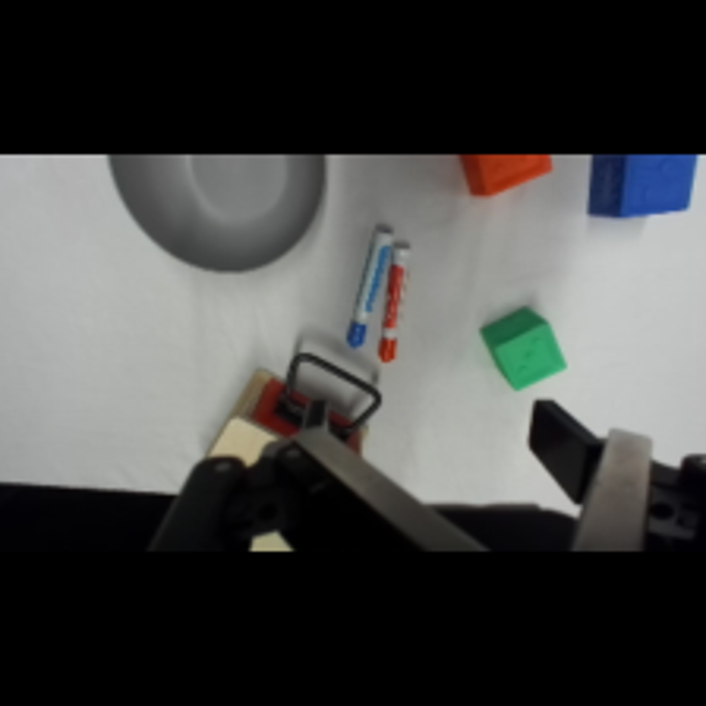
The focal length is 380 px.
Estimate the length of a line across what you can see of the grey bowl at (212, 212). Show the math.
Actual span ≈ 15.6 cm
Opposite edges: (133, 212), (313, 212)
Span in pixels = 313 - 133 = 180 px
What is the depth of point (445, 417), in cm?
44.9
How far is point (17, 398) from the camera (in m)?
0.449
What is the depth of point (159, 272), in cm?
39.2
